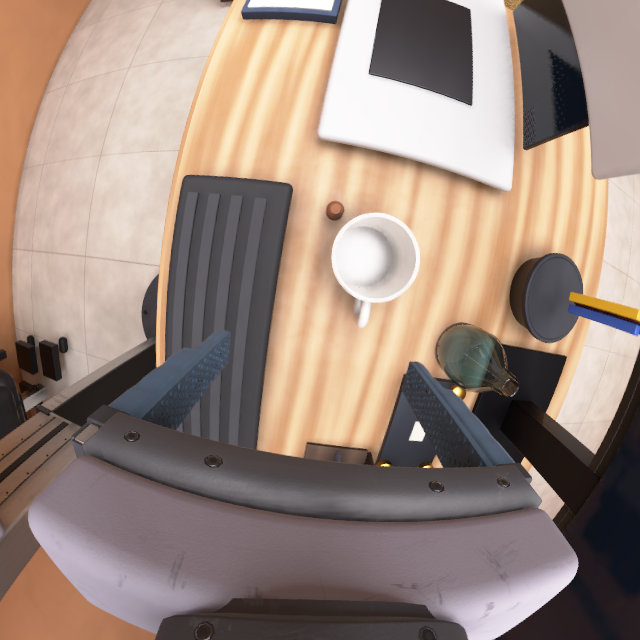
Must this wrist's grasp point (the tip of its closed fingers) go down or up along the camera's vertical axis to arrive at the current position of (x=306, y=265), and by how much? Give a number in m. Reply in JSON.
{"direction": "up", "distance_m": 0.101}

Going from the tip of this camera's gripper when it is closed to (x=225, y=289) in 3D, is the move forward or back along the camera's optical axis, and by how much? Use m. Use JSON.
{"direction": "forward", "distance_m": 0.142}

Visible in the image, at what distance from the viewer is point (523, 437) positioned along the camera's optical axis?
35.9cm

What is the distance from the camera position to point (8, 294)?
3.527 feet

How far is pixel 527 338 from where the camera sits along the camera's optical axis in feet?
1.319

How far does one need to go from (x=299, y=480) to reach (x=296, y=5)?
0.547 m

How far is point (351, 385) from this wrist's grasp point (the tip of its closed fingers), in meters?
0.225

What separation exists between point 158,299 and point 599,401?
7.756 feet

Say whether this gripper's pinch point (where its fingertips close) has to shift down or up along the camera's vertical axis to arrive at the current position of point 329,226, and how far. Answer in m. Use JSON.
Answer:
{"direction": "up", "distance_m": 0.151}

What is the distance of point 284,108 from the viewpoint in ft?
1.075

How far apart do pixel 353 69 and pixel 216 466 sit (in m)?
0.434

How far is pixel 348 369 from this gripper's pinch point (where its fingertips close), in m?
0.212

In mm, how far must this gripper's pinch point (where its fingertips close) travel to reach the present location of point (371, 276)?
202

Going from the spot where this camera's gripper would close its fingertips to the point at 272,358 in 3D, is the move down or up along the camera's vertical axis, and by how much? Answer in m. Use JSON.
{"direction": "down", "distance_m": 0.024}

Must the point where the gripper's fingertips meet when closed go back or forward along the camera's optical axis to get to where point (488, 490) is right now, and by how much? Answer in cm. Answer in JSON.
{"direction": "back", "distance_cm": 14.2}

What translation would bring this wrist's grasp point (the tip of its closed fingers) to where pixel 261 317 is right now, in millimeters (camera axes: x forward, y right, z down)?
(157, -72, -33)

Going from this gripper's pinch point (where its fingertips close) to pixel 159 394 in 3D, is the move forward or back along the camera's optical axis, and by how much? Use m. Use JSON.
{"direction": "back", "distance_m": 0.101}

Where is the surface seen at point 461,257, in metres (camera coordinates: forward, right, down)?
(0.374, 0.199, -0.088)

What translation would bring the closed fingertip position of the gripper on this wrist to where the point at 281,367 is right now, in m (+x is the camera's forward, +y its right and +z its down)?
(0.204, -0.053, 0.037)

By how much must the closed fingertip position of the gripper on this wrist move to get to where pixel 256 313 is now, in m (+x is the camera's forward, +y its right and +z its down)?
(0.155, -0.078, -0.038)
